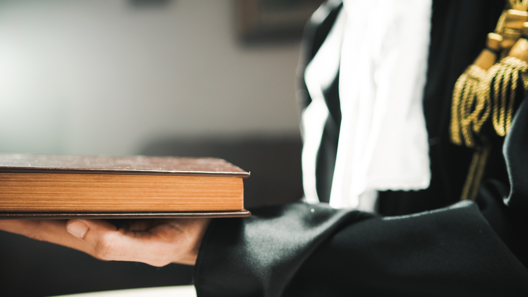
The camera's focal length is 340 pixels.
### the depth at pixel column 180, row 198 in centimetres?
23.7

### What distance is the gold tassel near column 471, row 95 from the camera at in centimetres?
30.6

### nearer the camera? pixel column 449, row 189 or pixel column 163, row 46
pixel column 449, row 189

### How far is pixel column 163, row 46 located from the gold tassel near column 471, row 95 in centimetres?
36.2

